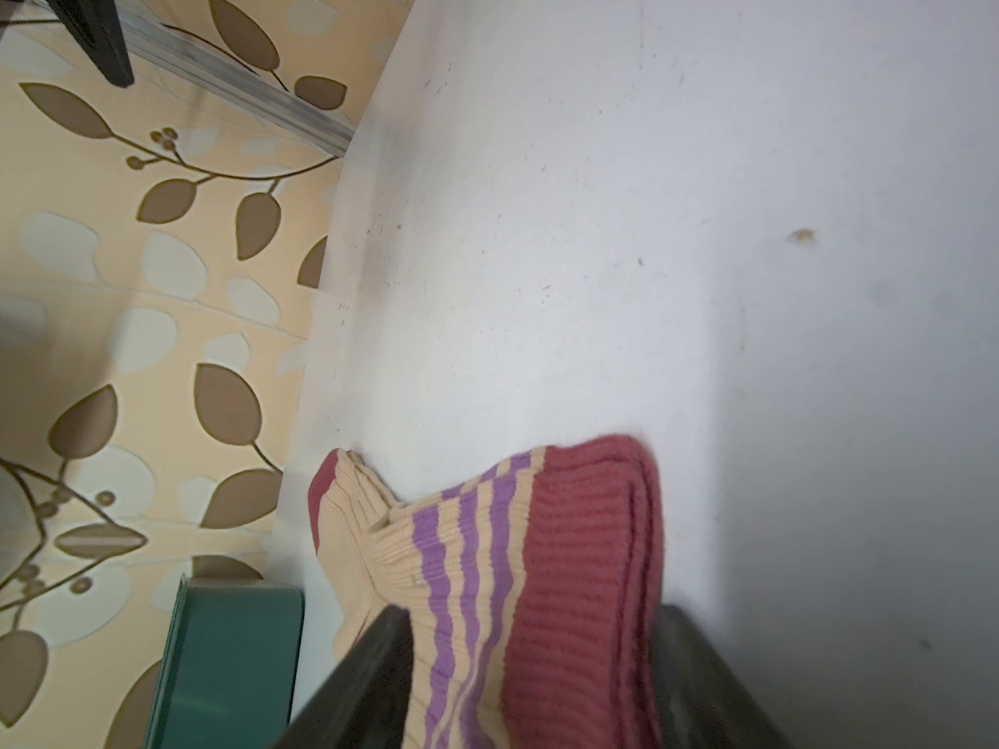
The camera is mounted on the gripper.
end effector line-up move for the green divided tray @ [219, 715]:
left 8.7 inches / down 9.5 inches
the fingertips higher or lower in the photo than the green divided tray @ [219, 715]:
higher
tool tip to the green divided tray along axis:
4.6 inches
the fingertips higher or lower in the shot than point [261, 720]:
higher
